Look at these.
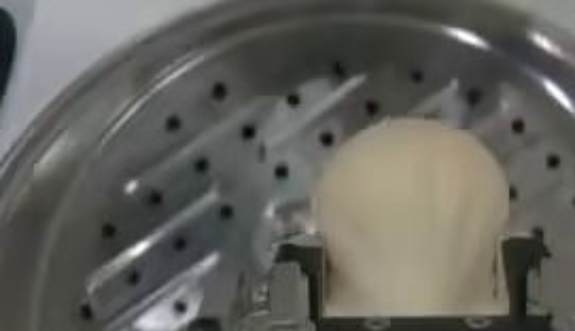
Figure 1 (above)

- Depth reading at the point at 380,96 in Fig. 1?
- 12.3in
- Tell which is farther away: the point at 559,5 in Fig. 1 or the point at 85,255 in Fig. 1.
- the point at 559,5 in Fig. 1
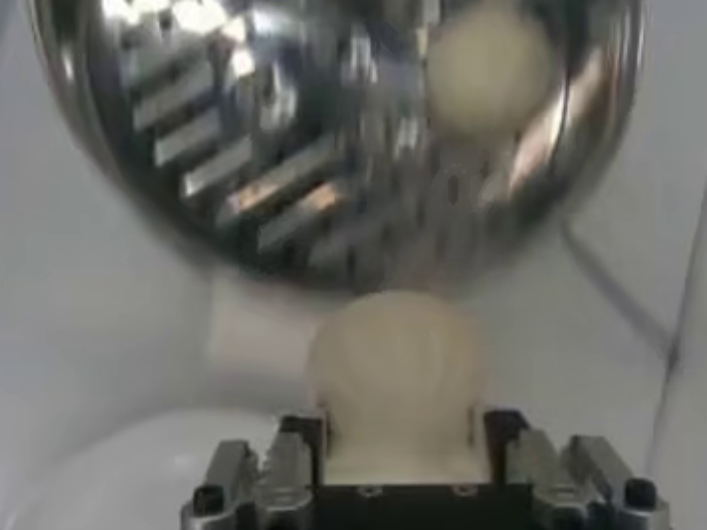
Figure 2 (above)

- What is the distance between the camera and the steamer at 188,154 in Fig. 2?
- 14.5in
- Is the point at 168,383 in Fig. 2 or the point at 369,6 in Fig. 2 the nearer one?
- the point at 369,6 in Fig. 2
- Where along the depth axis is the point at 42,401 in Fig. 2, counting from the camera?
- 19.0in
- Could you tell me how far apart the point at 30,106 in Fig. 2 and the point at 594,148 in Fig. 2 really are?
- 16.0in
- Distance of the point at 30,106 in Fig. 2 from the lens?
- 19.7in
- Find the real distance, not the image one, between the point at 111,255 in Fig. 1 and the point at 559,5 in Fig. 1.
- 12.7in
